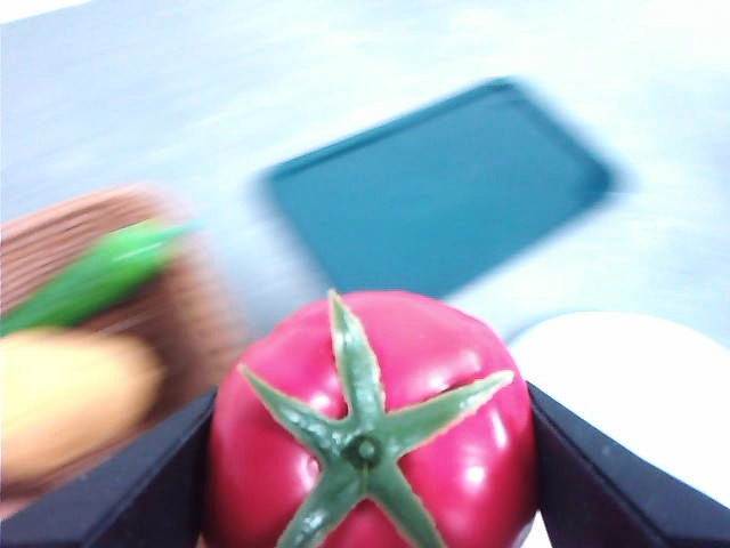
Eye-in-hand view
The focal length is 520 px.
### How far apart are the jaw tips and the green stem @ (365, 446), in cm? Reply in plain English.
The green stem @ (365, 446) is 2.3 centimeters away.

